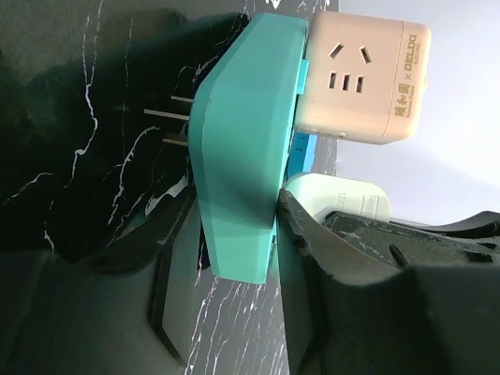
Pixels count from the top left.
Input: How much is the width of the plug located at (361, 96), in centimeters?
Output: About 5.5cm, judging by the image.
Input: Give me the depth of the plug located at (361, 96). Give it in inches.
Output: Estimated at 6.7in.
